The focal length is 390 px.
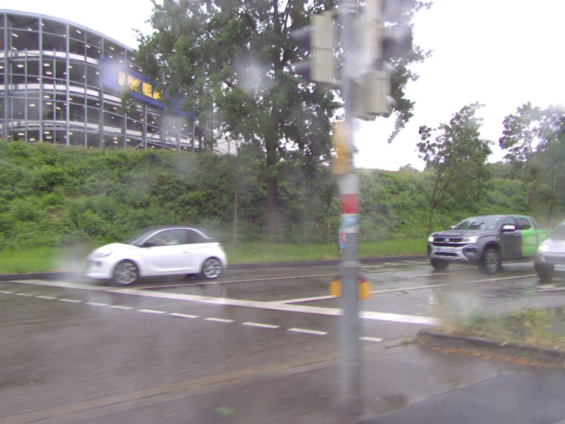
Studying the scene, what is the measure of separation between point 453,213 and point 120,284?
33.8 meters

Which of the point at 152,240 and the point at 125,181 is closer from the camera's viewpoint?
the point at 152,240

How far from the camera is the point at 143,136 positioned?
66.9m

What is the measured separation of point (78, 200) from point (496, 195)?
40.7 m

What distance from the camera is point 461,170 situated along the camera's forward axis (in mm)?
23940

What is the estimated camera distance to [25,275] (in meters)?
10.1

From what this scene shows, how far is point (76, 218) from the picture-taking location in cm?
1682

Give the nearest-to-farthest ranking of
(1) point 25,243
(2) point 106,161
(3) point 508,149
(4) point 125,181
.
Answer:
(1) point 25,243 < (4) point 125,181 < (2) point 106,161 < (3) point 508,149

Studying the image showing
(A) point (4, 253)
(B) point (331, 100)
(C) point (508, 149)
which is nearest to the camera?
(B) point (331, 100)

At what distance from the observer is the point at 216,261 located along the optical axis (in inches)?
424

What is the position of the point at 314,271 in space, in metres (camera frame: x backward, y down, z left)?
(-3.14, 0.45, -0.24)

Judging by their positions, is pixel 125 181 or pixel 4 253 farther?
pixel 125 181

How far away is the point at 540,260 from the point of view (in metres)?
10.8

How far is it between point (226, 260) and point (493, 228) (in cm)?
845

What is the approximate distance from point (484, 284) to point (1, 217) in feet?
59.0

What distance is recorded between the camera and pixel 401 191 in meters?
36.1

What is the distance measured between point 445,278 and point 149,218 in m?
13.9

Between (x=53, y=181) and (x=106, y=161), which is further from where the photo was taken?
(x=106, y=161)

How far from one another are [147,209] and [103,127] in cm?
4451

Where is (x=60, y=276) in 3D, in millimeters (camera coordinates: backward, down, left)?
(-10689, 1773, 6361)

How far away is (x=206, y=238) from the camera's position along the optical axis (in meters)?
10.6

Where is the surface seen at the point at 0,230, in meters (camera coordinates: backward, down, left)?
(-14.76, 0.72, 11.29)

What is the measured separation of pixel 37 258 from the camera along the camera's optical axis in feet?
36.9
